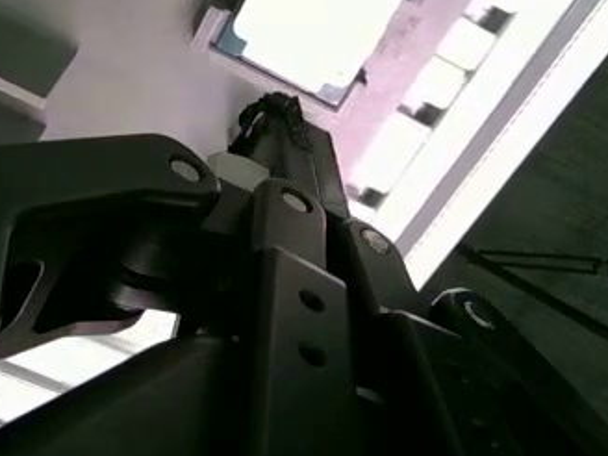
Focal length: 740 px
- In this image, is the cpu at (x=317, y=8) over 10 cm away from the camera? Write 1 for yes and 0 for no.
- 1
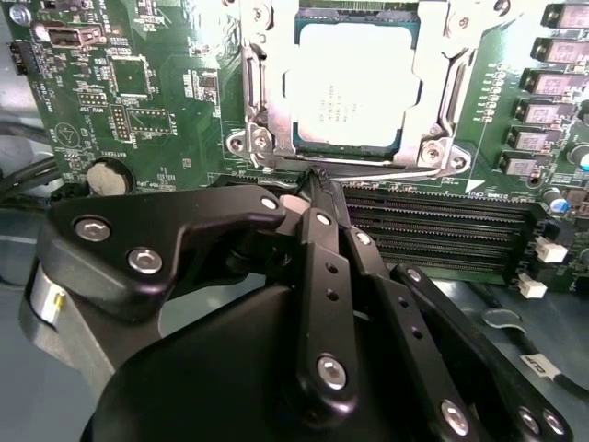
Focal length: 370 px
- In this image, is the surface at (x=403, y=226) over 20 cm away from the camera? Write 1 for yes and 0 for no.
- 0
